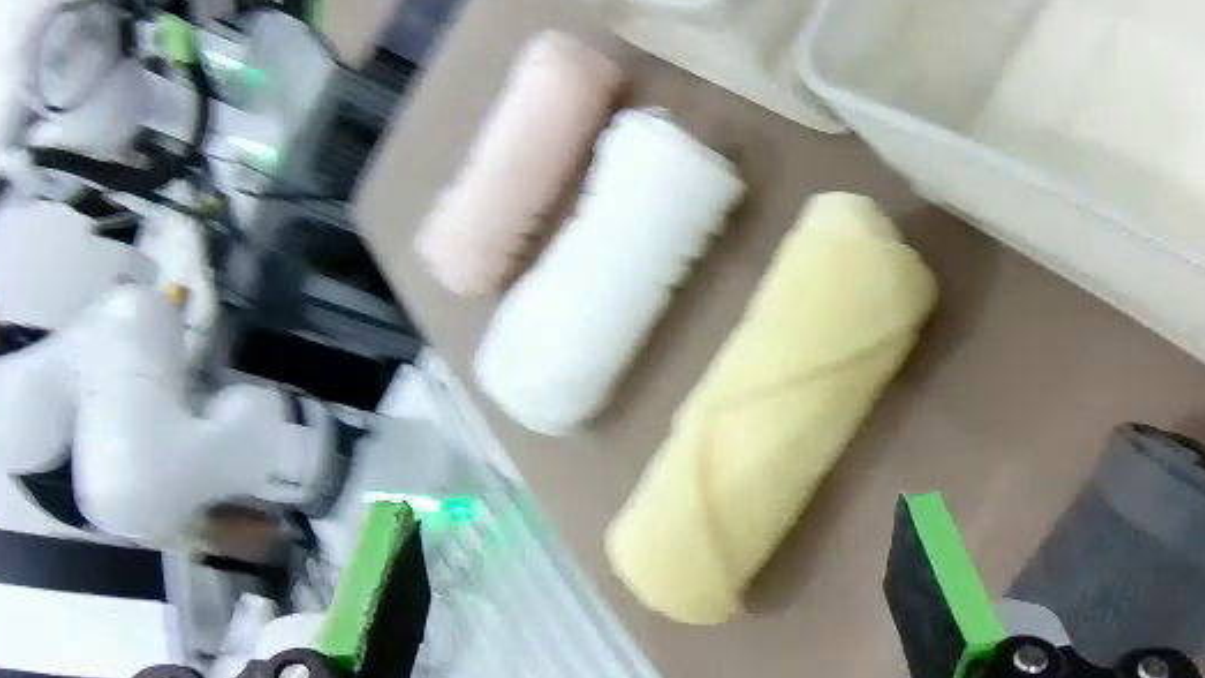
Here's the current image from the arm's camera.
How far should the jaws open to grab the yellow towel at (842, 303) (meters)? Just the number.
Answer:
0.075
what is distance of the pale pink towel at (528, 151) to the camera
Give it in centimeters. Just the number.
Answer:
59.1
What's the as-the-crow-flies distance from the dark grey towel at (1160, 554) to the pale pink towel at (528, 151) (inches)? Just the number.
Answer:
19.1
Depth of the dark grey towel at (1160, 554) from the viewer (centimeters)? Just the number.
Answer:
23.5
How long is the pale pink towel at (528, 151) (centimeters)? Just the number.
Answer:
20.9
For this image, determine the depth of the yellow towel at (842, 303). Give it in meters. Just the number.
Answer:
0.368
